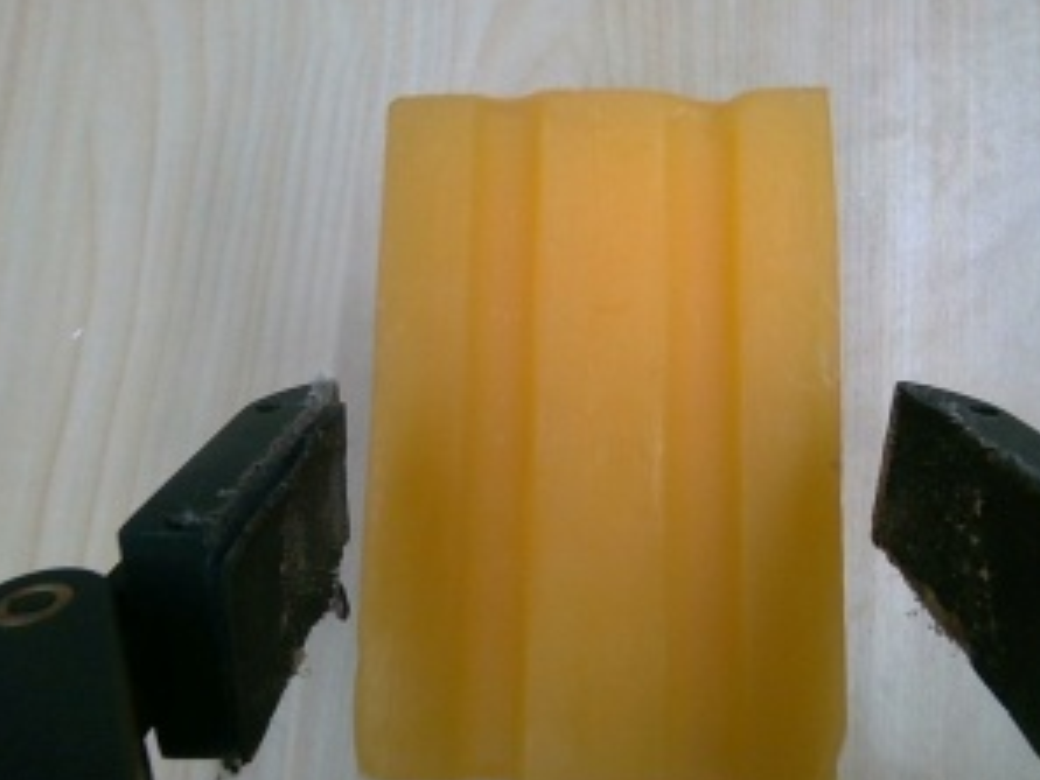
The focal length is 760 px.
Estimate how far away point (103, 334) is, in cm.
21.7
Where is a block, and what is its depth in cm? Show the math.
Position in the image: (611, 435)
Endpoints: (372, 444), (838, 444)
Apparent size = 838 − 372 = 466 px
Physical size ≈ 6.9 cm
Distance = focal length × physical size ÷ apparent size = 760 × 6.9 ÷ 466 = 11.3 cm
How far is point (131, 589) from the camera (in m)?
0.065
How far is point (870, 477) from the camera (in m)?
0.192
